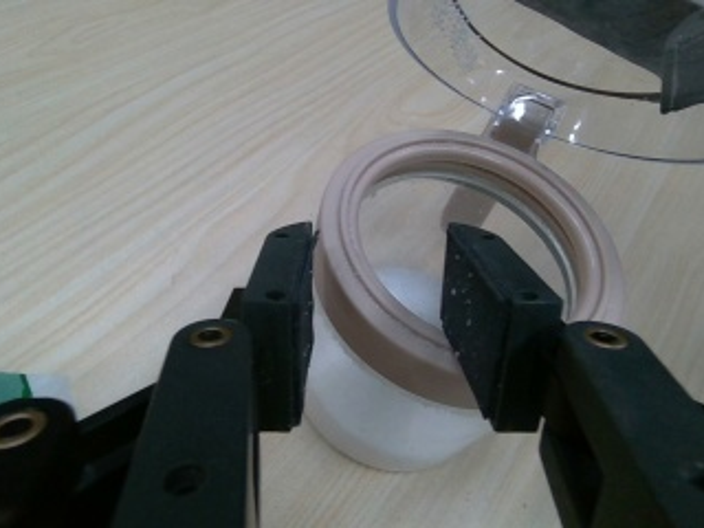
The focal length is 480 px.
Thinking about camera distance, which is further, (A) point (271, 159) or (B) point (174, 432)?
(A) point (271, 159)

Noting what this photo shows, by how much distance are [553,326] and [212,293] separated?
0.511 feet

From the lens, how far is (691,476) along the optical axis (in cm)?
5.0

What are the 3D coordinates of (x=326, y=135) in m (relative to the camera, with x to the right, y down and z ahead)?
(-0.014, -0.073, 0.272)

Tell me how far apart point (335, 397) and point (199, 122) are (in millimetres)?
176

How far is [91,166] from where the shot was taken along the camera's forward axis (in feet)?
0.76

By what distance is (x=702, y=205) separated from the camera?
29.6cm

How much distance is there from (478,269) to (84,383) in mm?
154

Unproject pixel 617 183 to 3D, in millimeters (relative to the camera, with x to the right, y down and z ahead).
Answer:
(163, -49, 293)

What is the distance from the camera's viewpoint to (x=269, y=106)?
277 millimetres

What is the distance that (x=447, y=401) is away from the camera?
0.10 meters

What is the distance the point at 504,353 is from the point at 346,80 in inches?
10.41

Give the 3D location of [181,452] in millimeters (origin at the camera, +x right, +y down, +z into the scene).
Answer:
(-19, 21, 52)

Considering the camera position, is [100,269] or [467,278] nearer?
[467,278]

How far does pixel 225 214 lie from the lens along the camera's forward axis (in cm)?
22.7

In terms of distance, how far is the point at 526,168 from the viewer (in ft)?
0.46

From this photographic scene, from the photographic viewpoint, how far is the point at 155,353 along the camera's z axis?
18.4 centimetres

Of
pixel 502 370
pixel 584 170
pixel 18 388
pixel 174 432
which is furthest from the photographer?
pixel 584 170

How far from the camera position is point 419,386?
0.10 meters

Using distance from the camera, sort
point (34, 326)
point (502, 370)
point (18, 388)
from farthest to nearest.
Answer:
1. point (34, 326)
2. point (18, 388)
3. point (502, 370)

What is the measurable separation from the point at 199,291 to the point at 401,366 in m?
0.13

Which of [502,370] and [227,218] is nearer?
[502,370]

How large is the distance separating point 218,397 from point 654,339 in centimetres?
23.6
